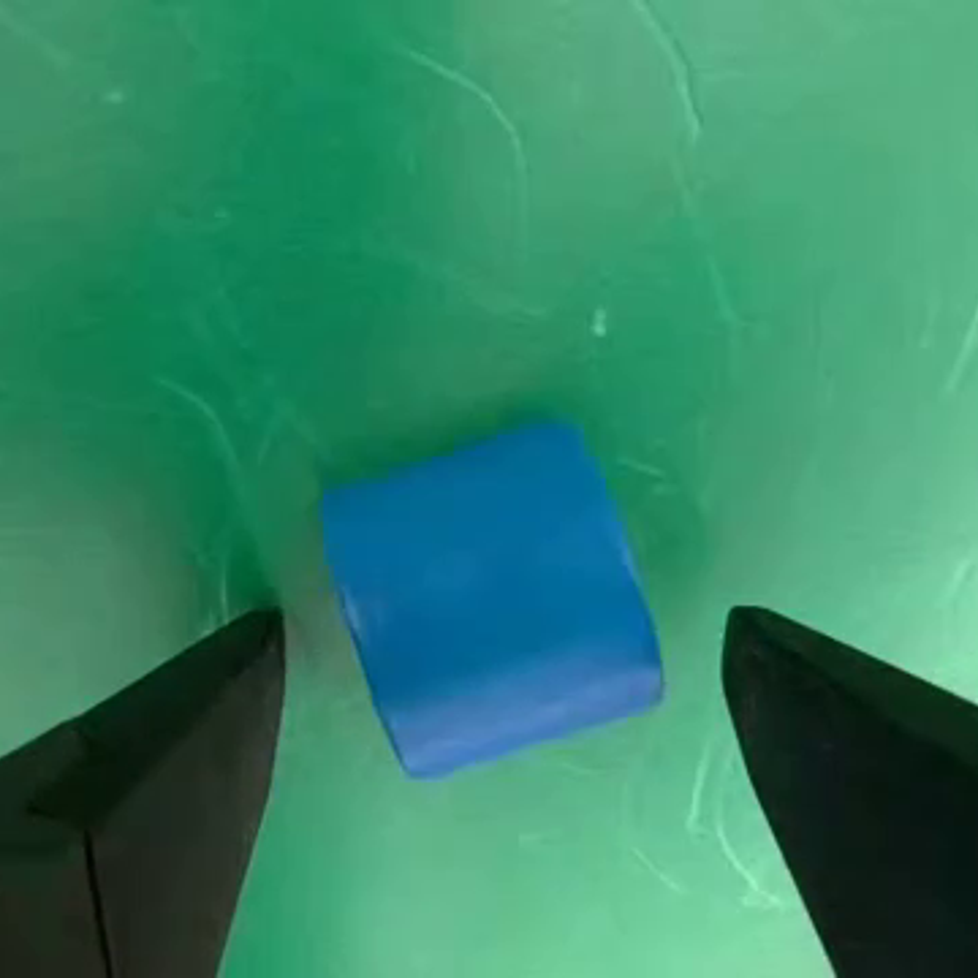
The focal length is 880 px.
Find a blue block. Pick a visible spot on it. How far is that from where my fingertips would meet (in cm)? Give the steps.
Where the fingertips would meet: at (500, 642), depth ≈ 10.9 cm
Blue block: at (479, 558), depth ≈ 9.0 cm
Forward = object depth − fingertip depth = 9.0 − 10.9 = -1.9 cm
Right of the fingertips ≈ -0.4 cm
Down from the fingertips ≈ -1.2 cm
Distance = √(forward² + right² + down²) = √((-1.9)² + (-0.4)² + (-1.2)²) = 2.3 cm
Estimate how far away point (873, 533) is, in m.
0.11
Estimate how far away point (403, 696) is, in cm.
8.9
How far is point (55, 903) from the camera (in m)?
0.05
